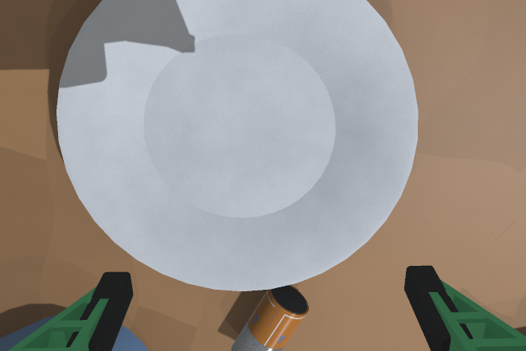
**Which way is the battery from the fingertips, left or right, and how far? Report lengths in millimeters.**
Right 4 millimetres.

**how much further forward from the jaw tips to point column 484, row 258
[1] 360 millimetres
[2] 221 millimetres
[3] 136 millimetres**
[3]

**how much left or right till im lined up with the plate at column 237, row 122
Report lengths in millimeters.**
Left 15 millimetres.

